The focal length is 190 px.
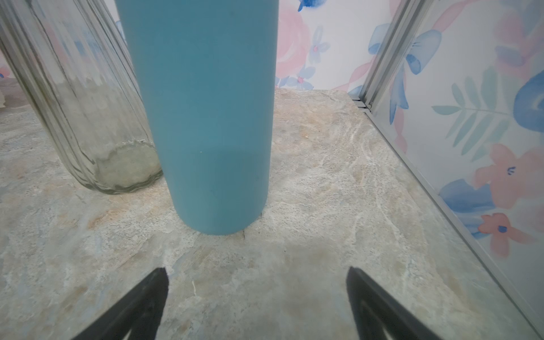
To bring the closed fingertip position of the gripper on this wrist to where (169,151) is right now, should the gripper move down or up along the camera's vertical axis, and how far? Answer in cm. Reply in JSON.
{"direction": "up", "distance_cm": 6.2}

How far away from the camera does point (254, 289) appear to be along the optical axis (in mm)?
161

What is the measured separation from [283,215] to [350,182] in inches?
4.19

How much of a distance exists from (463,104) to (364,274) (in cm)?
34.2

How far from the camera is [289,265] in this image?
17.6cm

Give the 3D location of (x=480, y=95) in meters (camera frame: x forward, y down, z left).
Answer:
(0.256, -0.093, -0.300)

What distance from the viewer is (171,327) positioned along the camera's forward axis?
0.141 meters

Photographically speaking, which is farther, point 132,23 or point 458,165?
point 458,165

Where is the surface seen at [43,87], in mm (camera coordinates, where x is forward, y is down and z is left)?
(137, -56, 154)

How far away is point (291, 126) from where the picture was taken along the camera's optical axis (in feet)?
1.056

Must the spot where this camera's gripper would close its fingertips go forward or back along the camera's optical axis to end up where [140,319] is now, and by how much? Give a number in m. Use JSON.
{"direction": "back", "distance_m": 0.020}

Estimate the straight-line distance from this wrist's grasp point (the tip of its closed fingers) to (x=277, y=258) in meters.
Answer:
0.092

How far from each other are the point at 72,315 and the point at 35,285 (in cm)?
4.4

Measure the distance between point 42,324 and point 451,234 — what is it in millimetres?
377

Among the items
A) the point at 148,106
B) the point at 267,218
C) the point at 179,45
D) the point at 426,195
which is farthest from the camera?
the point at 426,195

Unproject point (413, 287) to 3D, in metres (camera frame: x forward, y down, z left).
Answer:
(0.171, 0.099, -0.140)

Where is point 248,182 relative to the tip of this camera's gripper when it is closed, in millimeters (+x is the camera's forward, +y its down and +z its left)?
(63, -40, 7)

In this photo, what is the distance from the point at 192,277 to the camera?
0.537 feet

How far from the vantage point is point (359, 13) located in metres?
0.351

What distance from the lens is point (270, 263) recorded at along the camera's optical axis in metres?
0.176

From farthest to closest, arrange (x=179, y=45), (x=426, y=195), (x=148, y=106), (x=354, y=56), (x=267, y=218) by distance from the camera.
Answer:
1. (x=354, y=56)
2. (x=426, y=195)
3. (x=267, y=218)
4. (x=148, y=106)
5. (x=179, y=45)

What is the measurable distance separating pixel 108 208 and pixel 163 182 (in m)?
0.057

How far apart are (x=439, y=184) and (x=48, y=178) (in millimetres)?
541

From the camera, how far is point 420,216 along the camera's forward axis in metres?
0.222

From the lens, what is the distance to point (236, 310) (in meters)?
0.151

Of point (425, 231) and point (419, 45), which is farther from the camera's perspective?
point (419, 45)

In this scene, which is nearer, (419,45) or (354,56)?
(419,45)
